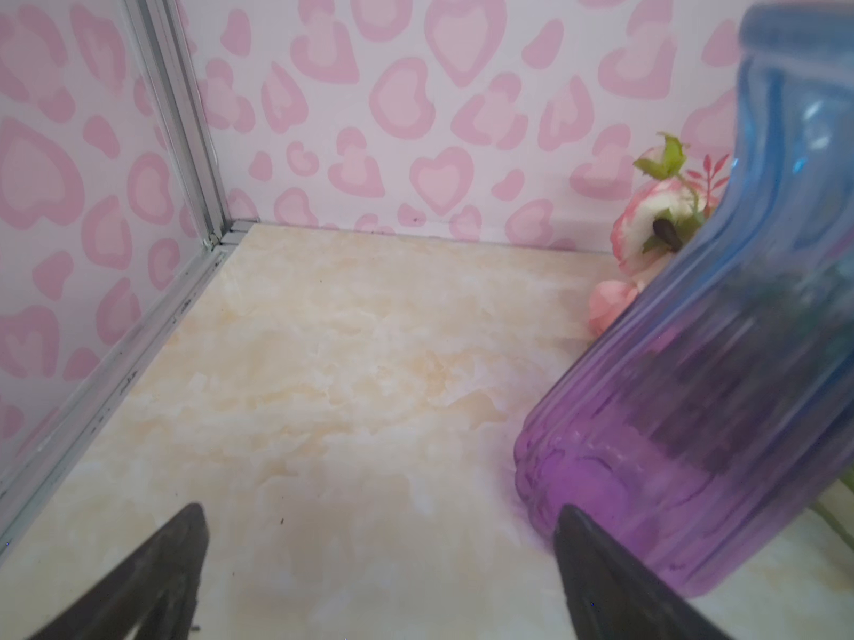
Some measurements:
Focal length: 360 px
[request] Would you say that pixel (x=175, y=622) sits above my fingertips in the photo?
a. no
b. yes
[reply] a
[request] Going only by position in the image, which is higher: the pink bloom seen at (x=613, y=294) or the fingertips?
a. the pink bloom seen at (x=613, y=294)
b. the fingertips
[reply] a
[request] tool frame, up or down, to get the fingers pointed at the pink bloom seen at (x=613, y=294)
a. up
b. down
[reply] b
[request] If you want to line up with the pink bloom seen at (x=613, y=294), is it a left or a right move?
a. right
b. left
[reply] a
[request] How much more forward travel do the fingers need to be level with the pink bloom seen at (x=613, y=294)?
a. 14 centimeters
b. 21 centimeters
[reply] b
